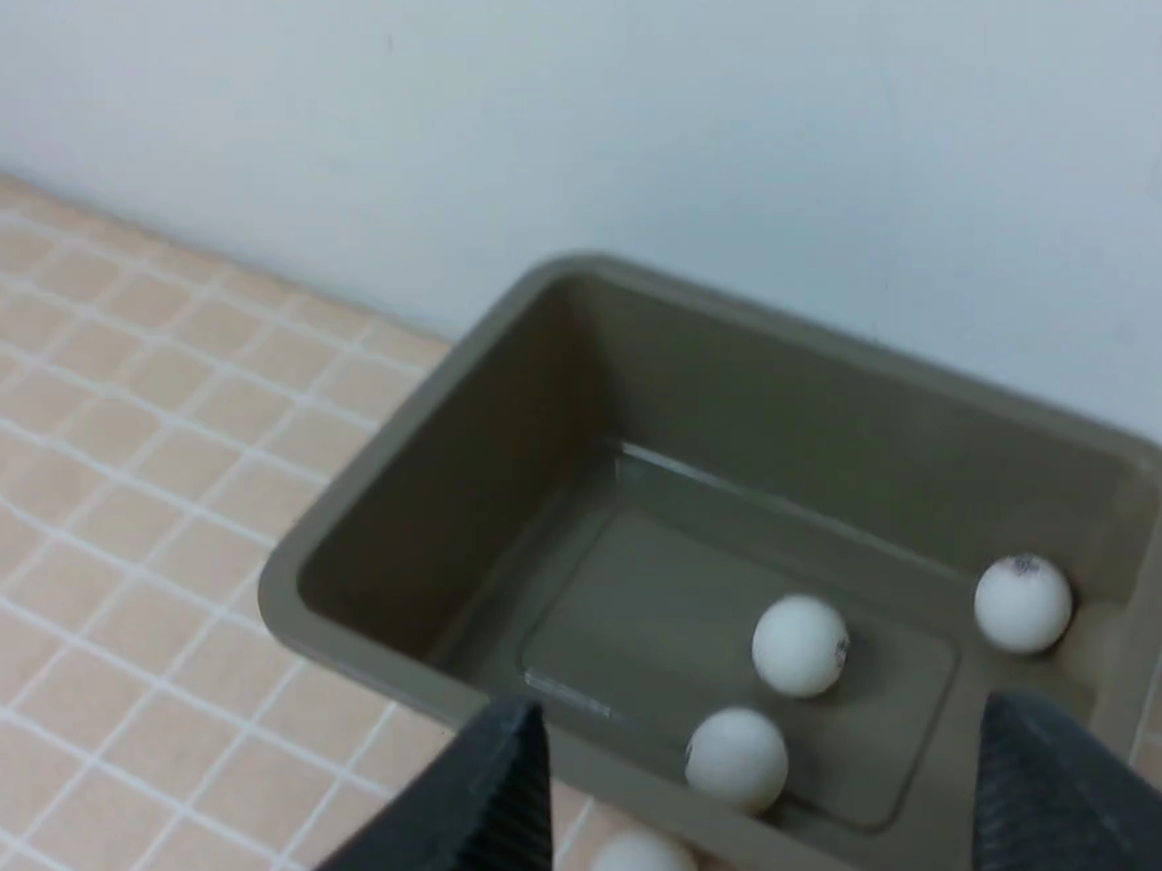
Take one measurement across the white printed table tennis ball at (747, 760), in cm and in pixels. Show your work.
Real size ≈ 3.9 cm
Edges: (693, 736), (786, 778)
Apparent size = √((786 - 693)² + (778 - 736)²) = 102 px
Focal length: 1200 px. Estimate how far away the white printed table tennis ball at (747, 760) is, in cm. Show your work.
Depth = focal length × real size / apparent size = 1200 × 3.9 / 102 = 45.9 cm
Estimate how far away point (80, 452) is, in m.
0.59
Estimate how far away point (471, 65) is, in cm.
50.8
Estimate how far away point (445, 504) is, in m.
0.51
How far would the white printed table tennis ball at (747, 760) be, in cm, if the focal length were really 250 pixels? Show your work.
Depth = focal length × real size / apparent size = 250 × 3.9 / 102 = 9.6 cm
